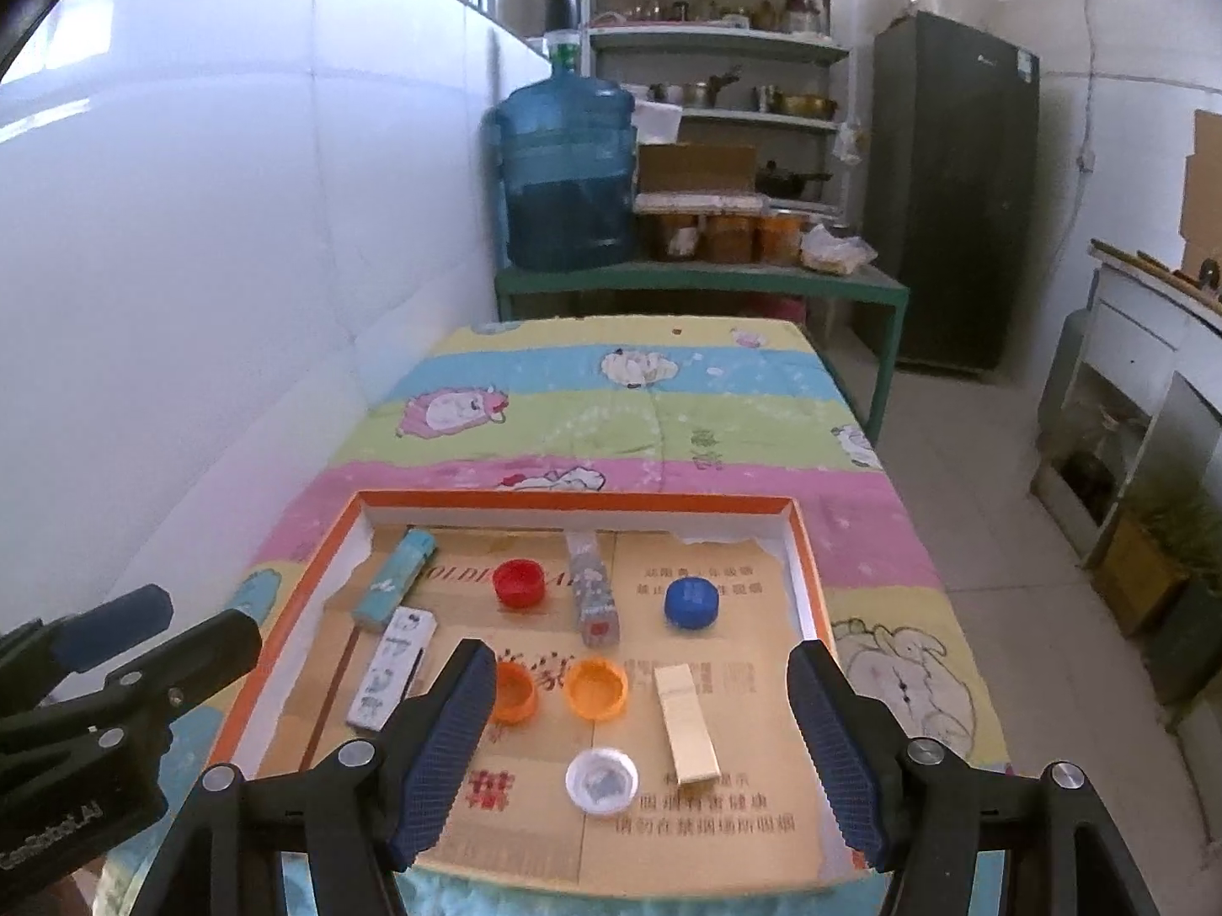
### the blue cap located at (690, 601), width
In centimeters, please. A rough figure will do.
3 centimeters

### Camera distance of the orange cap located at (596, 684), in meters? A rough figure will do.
0.24 meters

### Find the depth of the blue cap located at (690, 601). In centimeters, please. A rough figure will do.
27 centimeters

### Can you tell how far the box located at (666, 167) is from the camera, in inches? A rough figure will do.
35 inches

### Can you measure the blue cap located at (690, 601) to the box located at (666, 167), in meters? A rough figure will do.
0.96 meters

